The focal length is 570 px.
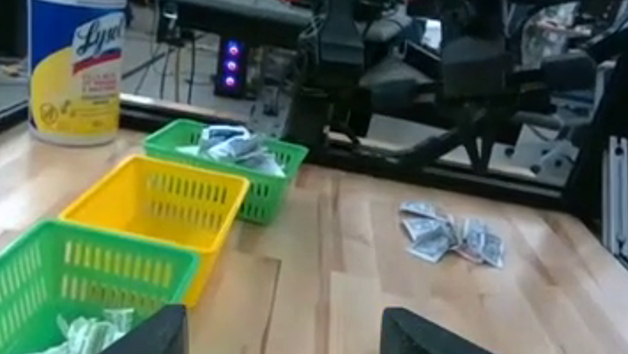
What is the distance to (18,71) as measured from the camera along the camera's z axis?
3269mm

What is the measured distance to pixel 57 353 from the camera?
0.334 meters

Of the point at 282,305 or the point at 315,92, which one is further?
the point at 315,92

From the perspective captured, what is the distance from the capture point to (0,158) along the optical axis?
0.612 meters

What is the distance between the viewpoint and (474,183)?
796 mm

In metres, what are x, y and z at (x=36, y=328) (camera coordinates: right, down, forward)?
(-0.186, 0.101, 0.355)

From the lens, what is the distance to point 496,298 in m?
0.548

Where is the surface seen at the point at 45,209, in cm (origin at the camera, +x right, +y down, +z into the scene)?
(-25.9, 3.1, 52.3)

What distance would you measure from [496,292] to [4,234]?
0.454 metres

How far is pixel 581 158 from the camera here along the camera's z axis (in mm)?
809

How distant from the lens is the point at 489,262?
61.6 centimetres

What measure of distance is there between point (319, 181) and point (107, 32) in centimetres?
31.4

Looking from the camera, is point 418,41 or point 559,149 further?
point 559,149

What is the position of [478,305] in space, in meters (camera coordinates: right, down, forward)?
(0.146, 0.116, 0.530)

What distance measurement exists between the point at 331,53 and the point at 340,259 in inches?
9.98

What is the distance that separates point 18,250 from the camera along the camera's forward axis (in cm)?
33.2

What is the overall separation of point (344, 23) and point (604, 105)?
359mm

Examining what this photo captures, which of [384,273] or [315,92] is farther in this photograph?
[315,92]

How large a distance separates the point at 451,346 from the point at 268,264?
0.438m

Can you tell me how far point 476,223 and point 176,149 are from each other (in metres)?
0.364

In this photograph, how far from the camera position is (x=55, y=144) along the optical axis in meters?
0.681
